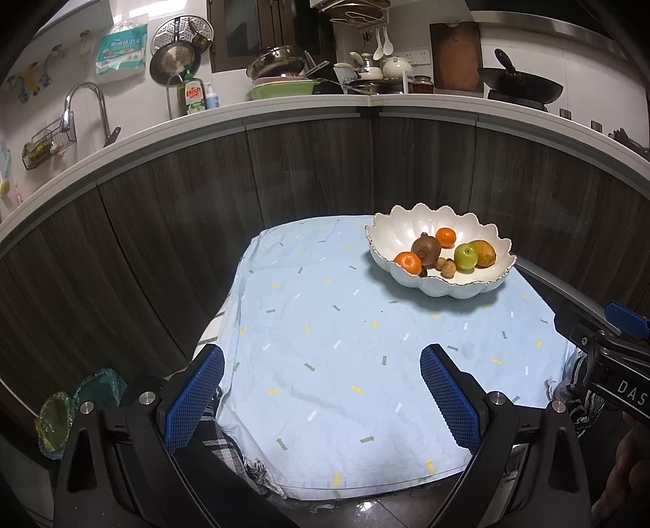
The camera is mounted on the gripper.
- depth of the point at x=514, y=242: 20 inches
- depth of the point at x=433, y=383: 4 inches
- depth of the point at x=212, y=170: 21 inches
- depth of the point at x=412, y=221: 21 inches
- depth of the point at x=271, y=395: 11 inches
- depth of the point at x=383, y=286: 17 inches
